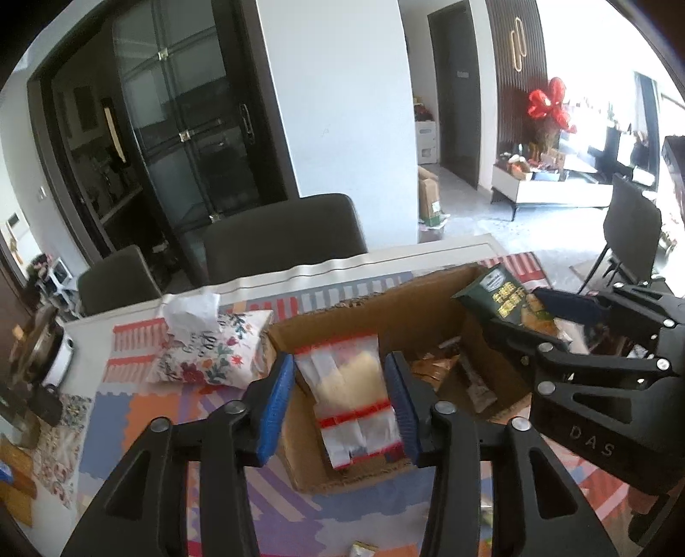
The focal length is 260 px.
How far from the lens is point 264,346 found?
0.706ft

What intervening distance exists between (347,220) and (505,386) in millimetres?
444

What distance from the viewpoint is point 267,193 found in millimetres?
1260

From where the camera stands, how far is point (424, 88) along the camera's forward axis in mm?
2558

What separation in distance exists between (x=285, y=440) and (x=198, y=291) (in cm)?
49.0

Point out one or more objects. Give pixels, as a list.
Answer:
- clear packet [349,396]

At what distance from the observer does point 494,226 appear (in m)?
1.827

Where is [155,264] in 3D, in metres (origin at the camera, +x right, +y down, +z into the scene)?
(-1.574, -0.230, 1.847)

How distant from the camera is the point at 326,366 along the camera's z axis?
121 mm

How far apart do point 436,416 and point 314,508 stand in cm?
25.6

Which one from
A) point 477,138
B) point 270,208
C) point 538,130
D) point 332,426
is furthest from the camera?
point 477,138

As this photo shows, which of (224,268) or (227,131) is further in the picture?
(227,131)

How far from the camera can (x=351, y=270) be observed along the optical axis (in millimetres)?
516

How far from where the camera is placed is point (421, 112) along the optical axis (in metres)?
2.727

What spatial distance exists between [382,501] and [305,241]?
1.642 feet

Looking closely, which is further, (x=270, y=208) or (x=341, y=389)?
(x=270, y=208)

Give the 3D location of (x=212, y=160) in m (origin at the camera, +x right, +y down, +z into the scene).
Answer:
(-0.642, -0.663, 1.104)

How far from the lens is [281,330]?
0.233 m
